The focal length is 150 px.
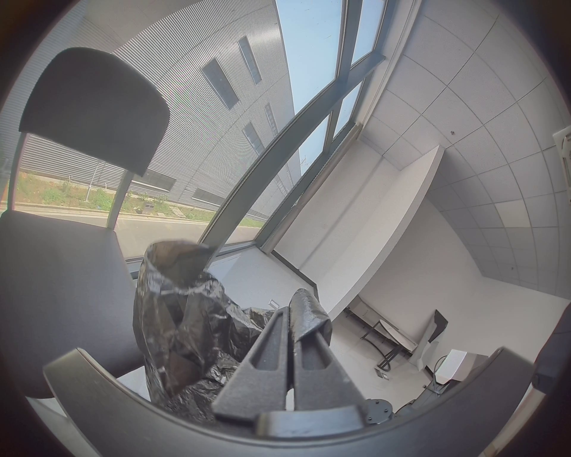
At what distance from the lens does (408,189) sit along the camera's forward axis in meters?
1.781

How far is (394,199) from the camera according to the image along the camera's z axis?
2086 mm

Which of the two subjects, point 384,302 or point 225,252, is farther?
point 384,302

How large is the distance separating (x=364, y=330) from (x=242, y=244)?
2.699 meters

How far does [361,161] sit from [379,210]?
106.8 cm

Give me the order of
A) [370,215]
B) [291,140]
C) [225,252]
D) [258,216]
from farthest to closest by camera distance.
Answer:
[370,215] > [258,216] > [225,252] > [291,140]

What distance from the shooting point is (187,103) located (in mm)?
432

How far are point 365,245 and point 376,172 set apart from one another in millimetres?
1642

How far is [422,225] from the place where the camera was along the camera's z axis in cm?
242.1

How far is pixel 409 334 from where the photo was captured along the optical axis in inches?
91.19

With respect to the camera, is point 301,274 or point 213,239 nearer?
point 213,239

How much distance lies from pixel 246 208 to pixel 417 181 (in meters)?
2.201

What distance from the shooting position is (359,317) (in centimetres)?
245.0

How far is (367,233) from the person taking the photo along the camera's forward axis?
2.280 meters

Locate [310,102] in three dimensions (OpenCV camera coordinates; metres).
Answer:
(0.218, -1.091, 1.089)

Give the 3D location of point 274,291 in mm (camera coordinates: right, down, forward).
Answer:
(-117, 713, 1690)

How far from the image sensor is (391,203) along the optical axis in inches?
82.37

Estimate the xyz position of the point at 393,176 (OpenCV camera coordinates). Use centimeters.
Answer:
(219.8, -106.6, 262.9)

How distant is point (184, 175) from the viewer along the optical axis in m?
0.671

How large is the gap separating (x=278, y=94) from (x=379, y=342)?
12.459 feet

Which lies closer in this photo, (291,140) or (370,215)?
(291,140)

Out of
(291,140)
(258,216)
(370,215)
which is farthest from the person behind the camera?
(370,215)

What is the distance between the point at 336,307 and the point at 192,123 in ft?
6.574
